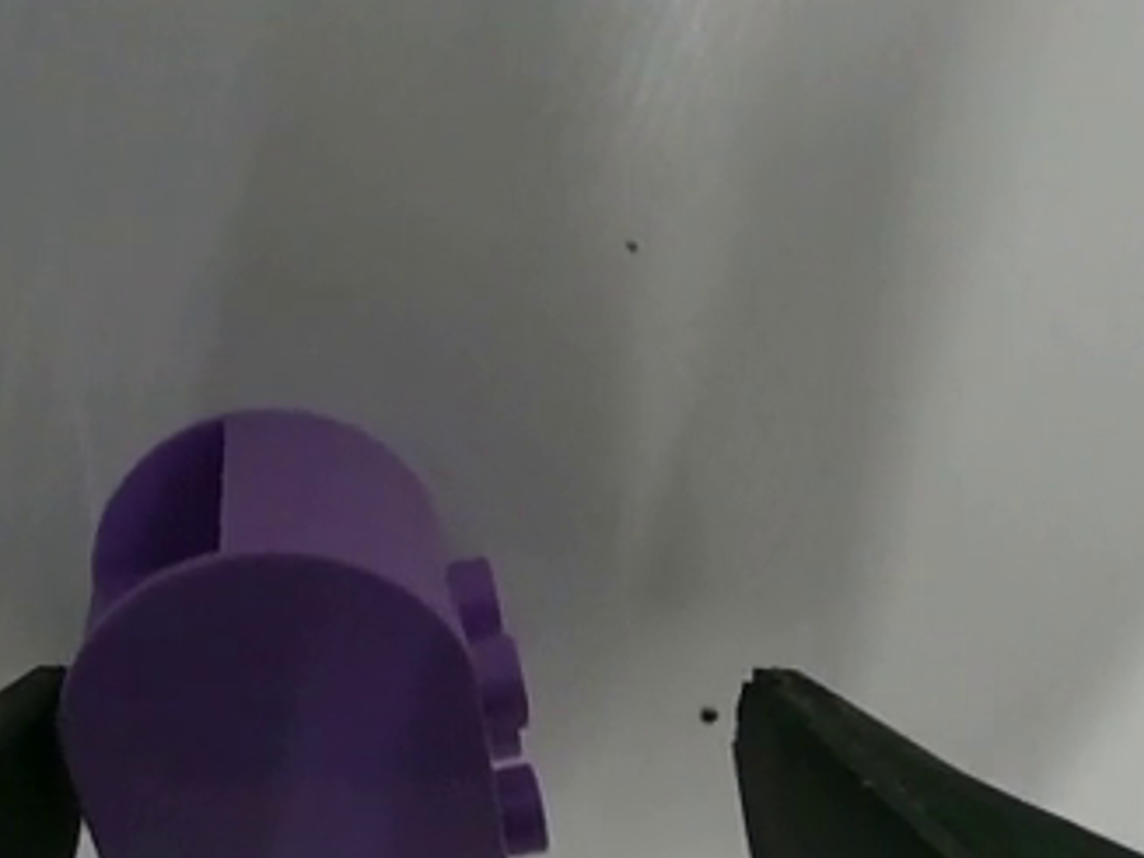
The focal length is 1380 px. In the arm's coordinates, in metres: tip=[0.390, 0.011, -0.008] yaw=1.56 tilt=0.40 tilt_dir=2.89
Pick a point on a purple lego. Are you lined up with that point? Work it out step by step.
Purple lego: at (299, 779)
Spot straight below the gripper: (405, 715)
Error right in the picture ~ -0.012 m
Error up in the picture ~ 0.011 m, after correcting for the viewing angle (in raw pixels, the point is below the landing spot)
Picture right, in the arm's axes = (cos(yaw), sin(yaw)) = (cos(1.56), sin(1.56)) = (0.011, 1.000)
Picture up, in the arm's axes = (-sin(yaw), cos(yaw)) = (-1.000, 0.011)
Move = error right * picture right + error up * picture up = -0.012 * (0.011, 1.000) + 0.011 * (-1.000, 0.011) = (-0.011, -0.012) m
Goal = tip + move = (0.390, 0.011) + (-0.011, -0.012) = (0.379, -0.001) m
Length of the move = sqrt((-0.011)**2 + (-0.012)**2) = 0.016 m
Lined up (within 0.02 m)? 0.016 < 0.02, so yes
